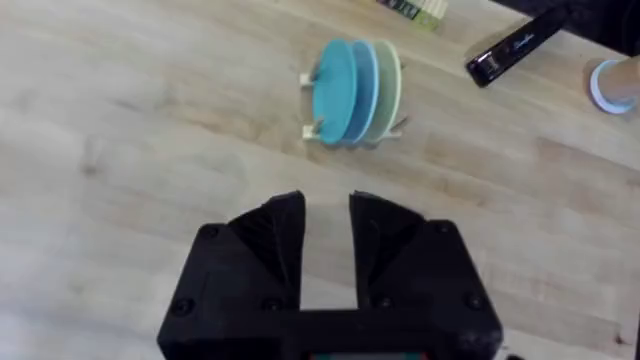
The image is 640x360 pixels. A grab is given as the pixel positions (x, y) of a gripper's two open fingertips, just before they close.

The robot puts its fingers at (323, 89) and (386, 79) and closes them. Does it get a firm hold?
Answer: Yes

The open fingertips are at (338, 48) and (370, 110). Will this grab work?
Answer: No

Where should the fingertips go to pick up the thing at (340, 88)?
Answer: [[315, 44], [386, 63]]

